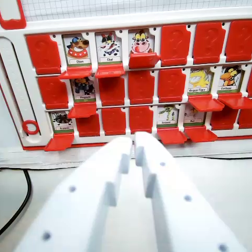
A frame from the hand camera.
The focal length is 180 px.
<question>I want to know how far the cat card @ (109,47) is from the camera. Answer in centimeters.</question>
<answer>17.9</answer>
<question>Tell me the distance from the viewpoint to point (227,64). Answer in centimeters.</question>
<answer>19.2</answer>
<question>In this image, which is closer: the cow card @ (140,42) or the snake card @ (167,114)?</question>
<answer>cow card</answer>
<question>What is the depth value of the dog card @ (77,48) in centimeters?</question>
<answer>17.8</answer>
